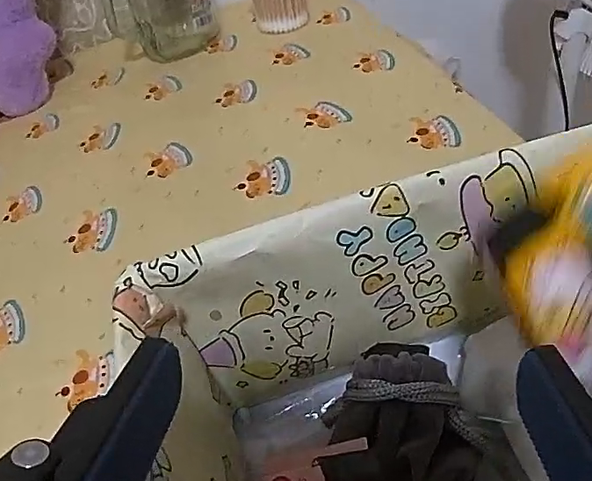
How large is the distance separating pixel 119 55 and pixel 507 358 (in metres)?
0.500

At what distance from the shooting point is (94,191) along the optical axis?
364 millimetres

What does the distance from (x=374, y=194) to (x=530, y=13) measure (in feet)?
2.336

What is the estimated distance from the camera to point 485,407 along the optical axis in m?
0.183

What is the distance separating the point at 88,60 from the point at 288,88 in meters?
0.264

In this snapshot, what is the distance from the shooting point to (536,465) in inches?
6.20

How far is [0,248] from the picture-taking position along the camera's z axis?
0.338 m

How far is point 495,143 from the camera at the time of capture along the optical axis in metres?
0.334

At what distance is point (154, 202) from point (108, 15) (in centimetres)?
33.1

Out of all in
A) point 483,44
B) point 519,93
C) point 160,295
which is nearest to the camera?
point 160,295

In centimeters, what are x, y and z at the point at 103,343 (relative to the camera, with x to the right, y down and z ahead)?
(-10.2, 5.5, 27.0)

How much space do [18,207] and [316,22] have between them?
1.095ft

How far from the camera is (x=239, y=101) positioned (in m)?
0.416

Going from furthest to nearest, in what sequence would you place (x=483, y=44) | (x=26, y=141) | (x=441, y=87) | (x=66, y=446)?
(x=483, y=44) > (x=26, y=141) > (x=441, y=87) > (x=66, y=446)

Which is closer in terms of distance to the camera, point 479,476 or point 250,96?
point 479,476

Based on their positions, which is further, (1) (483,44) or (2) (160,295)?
(1) (483,44)

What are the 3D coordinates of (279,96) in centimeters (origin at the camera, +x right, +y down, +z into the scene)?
(-1.4, -11.1, 41.2)

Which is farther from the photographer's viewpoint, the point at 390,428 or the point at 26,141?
the point at 26,141

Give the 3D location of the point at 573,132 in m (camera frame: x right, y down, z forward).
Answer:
(0.100, -0.039, 0.175)

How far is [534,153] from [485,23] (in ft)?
2.065

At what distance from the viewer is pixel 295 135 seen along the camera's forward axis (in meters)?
0.369

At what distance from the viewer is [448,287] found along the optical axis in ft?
0.642

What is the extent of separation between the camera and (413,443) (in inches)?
6.49
